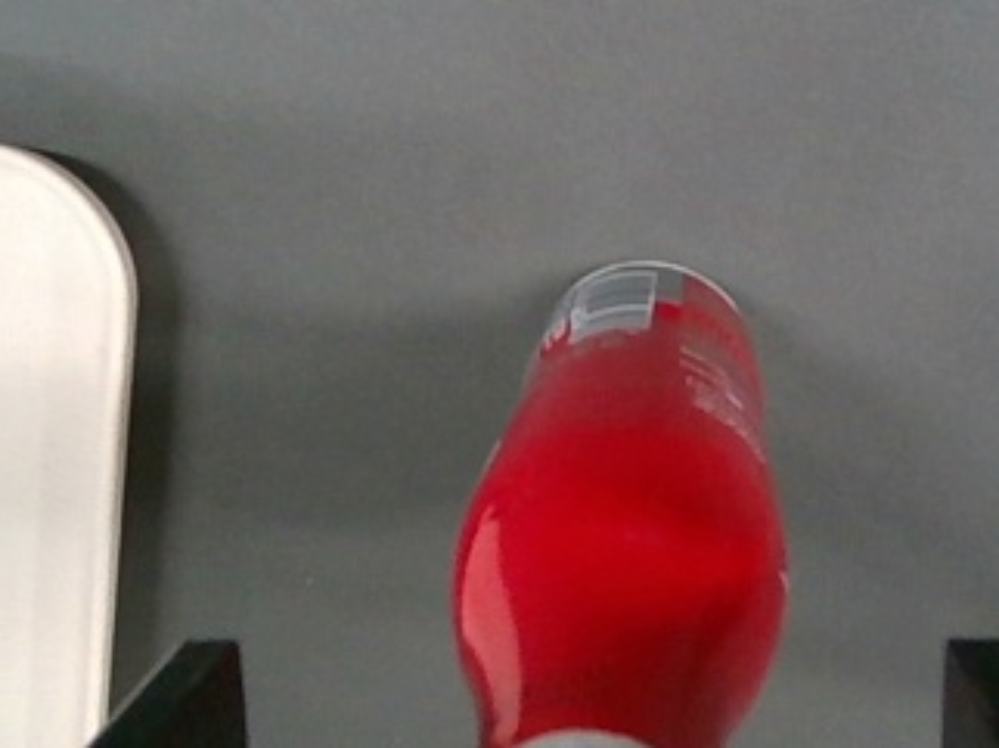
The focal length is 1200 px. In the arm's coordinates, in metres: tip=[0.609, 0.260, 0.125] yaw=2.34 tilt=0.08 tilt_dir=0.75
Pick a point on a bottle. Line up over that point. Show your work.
Bottle: at (618, 591)
Going straight down, the gripper lands at: (581, 663)
Offset right in the image ≈ 0.005 m
Offset up in the image ≈ 0.010 m
Image right, in the arm's axes = (cos(yaw), sin(yaw)) = (cos(2.34), sin(2.34)) = (-0.696, 0.718)
Image up, in the arm's axes = (-sin(yaw), cos(yaw)) = (-0.718, -0.696)
Move = offset right × image right + offset up × image up = 0.005 × (-0.696, 0.718) + 0.010 × (-0.718, -0.696) = (-0.011, -0.003) m
New position = tip + move = (0.609, 0.260) + (-0.011, -0.003) = (0.598, 0.257) m
Length of the move = √((-0.011)² + (-0.003)²) = 0.011 m
Lined up to begin with (within 0.02 m)? 0.011 < 0.02, so yes
